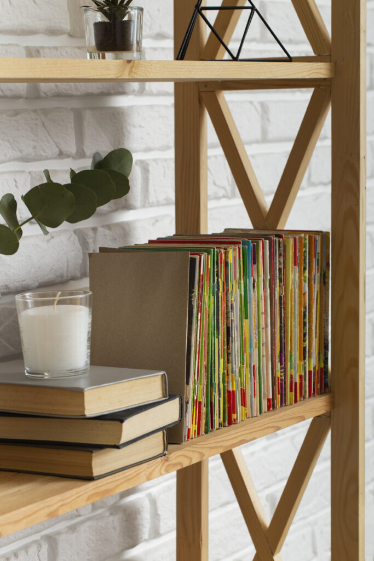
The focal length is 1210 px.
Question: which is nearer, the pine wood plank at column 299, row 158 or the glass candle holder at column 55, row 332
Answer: the glass candle holder

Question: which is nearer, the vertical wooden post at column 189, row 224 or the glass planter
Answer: the glass planter

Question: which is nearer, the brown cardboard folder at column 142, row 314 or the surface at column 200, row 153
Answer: the brown cardboard folder at column 142, row 314

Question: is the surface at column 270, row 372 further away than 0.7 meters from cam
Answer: yes

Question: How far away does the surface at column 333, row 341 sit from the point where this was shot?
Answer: 1.61 meters

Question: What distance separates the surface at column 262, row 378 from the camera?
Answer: 1.51 meters

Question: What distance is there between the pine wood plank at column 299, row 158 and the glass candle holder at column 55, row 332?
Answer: 0.49 meters

